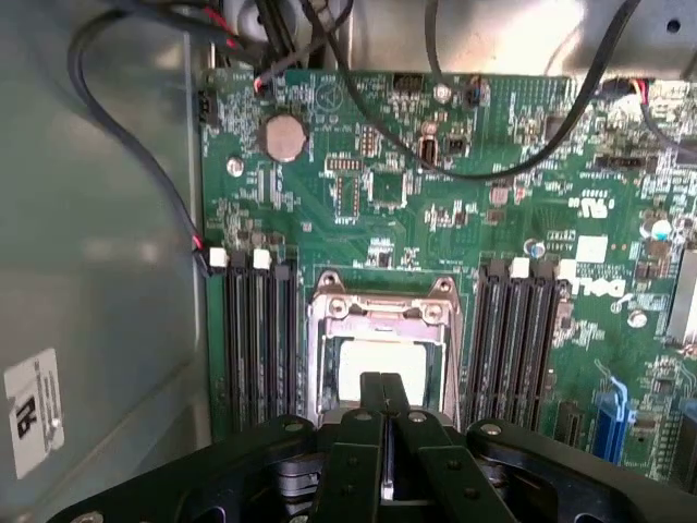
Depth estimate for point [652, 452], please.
Roughly 0.221 m.
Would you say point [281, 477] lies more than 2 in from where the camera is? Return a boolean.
True
